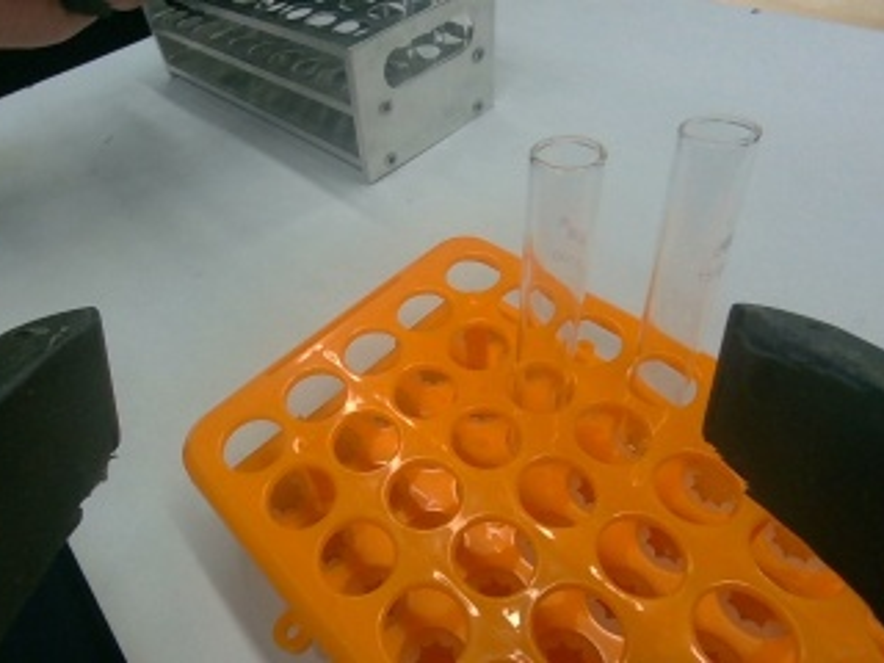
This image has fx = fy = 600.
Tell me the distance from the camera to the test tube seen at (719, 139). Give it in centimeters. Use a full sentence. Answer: Along the camera's viewing axis, the test tube seen at (719, 139) is 11.5cm out.
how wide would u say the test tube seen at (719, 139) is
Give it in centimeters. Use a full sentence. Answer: The true width of the test tube seen at (719, 139) is 1.4cm.
